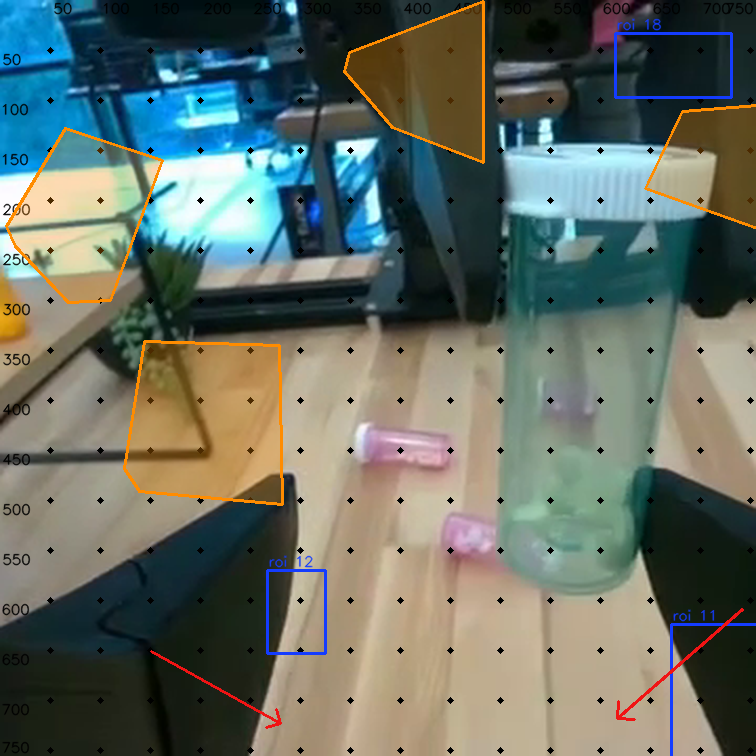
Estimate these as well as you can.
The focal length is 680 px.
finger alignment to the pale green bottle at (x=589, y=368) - 14 mm to the right, 27 mm up.
